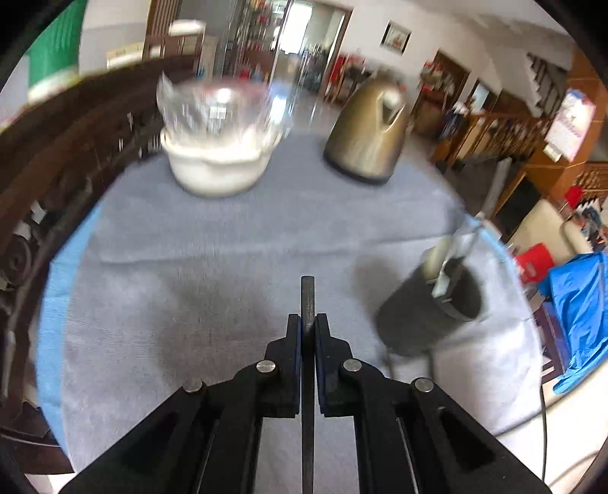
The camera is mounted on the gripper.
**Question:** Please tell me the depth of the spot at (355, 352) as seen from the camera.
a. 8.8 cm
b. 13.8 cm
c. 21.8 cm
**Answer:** c

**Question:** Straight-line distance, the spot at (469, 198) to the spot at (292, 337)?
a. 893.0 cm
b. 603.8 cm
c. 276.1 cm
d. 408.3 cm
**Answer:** c

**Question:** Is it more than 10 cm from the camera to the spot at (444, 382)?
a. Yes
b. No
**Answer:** a

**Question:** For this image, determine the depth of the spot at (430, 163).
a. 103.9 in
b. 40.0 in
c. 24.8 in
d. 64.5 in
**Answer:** a

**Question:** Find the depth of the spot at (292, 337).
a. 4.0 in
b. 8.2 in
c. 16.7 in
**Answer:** a

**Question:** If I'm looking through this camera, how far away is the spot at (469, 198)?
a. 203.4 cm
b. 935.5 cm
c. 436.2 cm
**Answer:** a

